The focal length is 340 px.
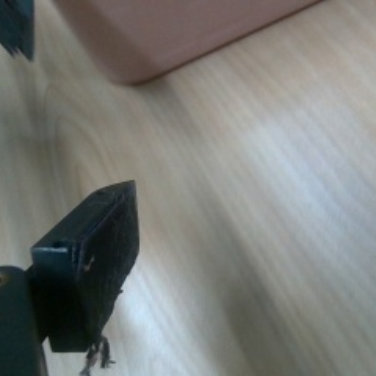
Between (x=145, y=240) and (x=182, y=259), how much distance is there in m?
0.021

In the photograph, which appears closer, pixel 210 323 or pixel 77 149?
pixel 210 323

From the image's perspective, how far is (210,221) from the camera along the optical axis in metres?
0.168

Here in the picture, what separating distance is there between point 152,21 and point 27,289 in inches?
6.21

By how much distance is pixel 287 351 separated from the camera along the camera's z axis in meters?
0.137

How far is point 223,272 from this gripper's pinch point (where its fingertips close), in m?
0.055

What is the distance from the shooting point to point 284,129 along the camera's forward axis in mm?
184

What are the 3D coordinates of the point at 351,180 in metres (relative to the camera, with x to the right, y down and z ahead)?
(0.083, -0.004, 0.164)

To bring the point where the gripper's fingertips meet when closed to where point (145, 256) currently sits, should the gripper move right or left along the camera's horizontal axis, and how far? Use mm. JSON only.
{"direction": "left", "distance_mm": 42}

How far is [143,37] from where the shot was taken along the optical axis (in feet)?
0.616

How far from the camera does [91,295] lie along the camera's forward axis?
0.074 m

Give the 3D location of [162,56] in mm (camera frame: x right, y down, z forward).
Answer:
(-15, -77, 203)

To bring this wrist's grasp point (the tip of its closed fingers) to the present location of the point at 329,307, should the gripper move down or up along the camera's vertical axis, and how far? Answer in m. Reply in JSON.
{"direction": "down", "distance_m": 0.044}

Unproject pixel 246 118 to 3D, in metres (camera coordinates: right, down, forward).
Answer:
(0.034, -0.040, 0.191)

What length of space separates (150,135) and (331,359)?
0.468 feet

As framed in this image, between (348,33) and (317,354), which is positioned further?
(348,33)

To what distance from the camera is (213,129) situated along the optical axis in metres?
0.192

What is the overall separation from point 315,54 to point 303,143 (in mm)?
67

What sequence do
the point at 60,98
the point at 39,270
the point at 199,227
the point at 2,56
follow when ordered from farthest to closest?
the point at 2,56 > the point at 60,98 > the point at 199,227 > the point at 39,270

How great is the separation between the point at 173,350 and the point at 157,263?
0.126 ft

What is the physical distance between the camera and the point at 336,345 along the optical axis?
0.440 feet

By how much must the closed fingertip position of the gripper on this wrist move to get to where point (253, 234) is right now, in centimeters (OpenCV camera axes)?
(0.9, 1.4, 5.1)

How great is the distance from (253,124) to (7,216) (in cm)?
14.0

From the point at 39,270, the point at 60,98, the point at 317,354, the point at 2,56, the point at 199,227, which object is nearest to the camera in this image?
the point at 39,270

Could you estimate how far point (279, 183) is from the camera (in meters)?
0.170

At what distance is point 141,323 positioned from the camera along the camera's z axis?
0.152m

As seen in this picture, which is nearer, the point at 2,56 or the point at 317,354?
the point at 317,354
